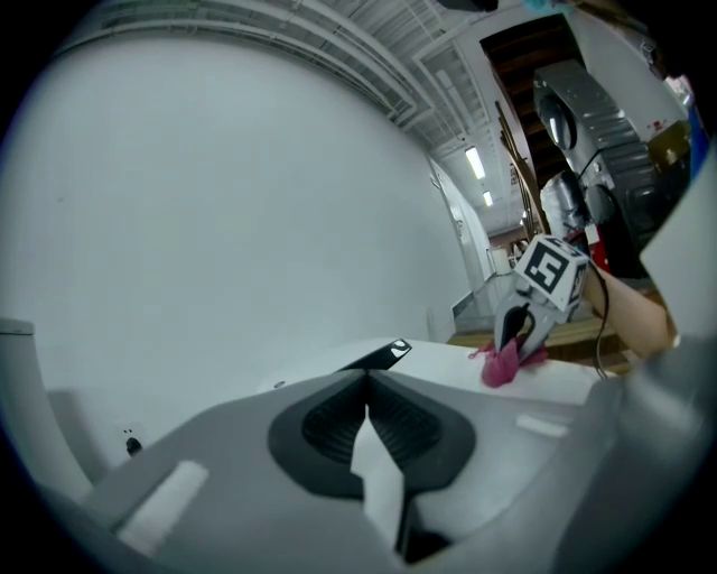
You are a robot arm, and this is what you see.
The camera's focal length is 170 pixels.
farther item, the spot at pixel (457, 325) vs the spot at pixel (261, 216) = spot at pixel (457, 325)
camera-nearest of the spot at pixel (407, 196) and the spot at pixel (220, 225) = spot at pixel (220, 225)
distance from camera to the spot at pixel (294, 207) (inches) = 19.1
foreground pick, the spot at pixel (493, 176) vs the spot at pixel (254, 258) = spot at pixel (254, 258)
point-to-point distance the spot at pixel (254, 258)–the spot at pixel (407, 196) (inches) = 42.0
